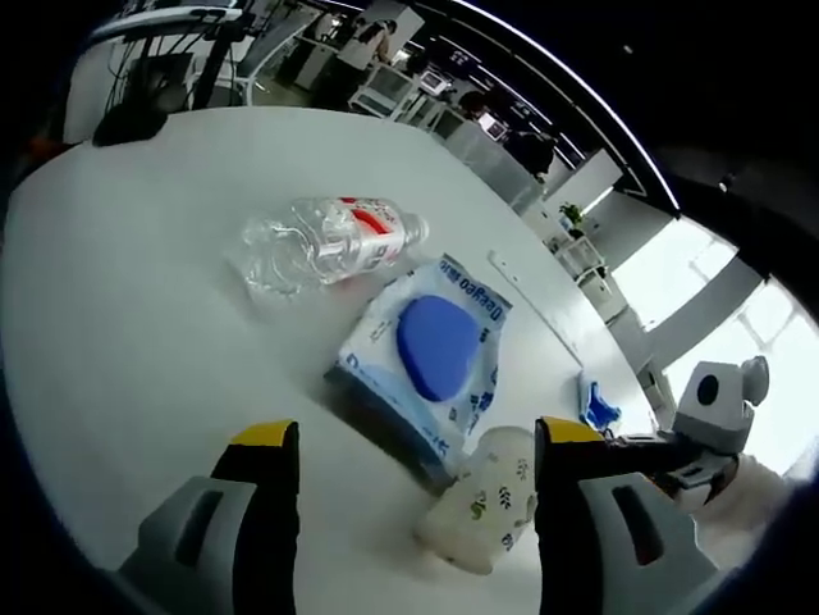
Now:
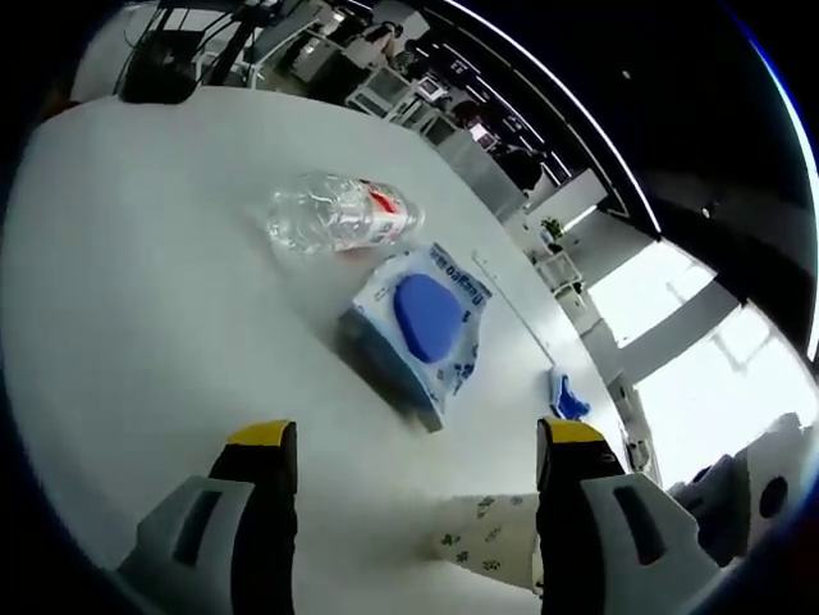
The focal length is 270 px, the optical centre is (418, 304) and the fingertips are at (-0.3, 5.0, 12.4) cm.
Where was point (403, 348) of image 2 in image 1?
[407, 393]
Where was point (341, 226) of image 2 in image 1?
[321, 259]
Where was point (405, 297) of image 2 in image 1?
[409, 328]
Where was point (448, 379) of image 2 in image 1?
[462, 418]
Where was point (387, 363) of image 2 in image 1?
[384, 419]
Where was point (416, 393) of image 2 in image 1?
[421, 449]
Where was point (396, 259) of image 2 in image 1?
[397, 283]
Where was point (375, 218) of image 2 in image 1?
[364, 243]
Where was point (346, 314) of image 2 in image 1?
[331, 371]
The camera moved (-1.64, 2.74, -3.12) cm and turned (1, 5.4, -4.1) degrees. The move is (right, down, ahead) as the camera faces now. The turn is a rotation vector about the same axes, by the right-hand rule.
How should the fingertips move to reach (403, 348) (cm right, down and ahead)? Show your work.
Same point in image 1: (407, 393)
Lens distortion: small
Corrected for the turn = (407, 393) rotated by (-1, -5.4, 4.1) degrees = (375, 397)
Disparity in y = 397 - 348 = 49 px
Pixels from centre = 397 - 304 = 93 px
Depth = (focal length · move down - pixels from centre · move ahead) / disparity = (270 · 2.74 - 93 · (-3.12)) / 49 = (739.8 - (-290.16)) / 49 = 1029.96 / 49 = 21.0 cm
Right of the camera = (x - centre x) · depth / focal length = (403 - 418) · 21.0 / 270 = -1.2 cm
Down from the camera = (y - centre y) · depth / focal length = (348 - 304) · 21.0 / 270 = 3.4 cm
Offset = (right, down, depth) - fingertips = (-1.2, 3.4, 21.0) - (-0.3, 5.0, 12.4) = (-0.9, -1.6, 8.6) cm
Between the fingers? no
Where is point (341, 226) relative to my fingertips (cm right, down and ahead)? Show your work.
Same point in image 1: (321, 259)
Lens distortion: small
Corrected for the turn = (321, 259) rotated by (-1, -5.4, 4.1) degrees = (295, 254)
Disparity in x = 295 - 341 = -46 px
Pixels from centre = 295 - 418 = -123 px
Depth = (focal length · move right - pixels from centre · move ahead) / disparity = (270 · (-1.64) - (-123) · (-3.12)) / (-46) = (-442.8 - 383.76) / (-46) = -826.56 / (-46) = 18.0 cm
Right of the camera ≈ -5.5 cm
Down from the camera ≈ -5.5 cm
Offset = (right, down, depth) - fingertips = (-5.5, -5.5, 18.0) - (-0.3, 5.0, 12.4) = (-5.2, -10.5, 5.6) cm
Between the fingers? no
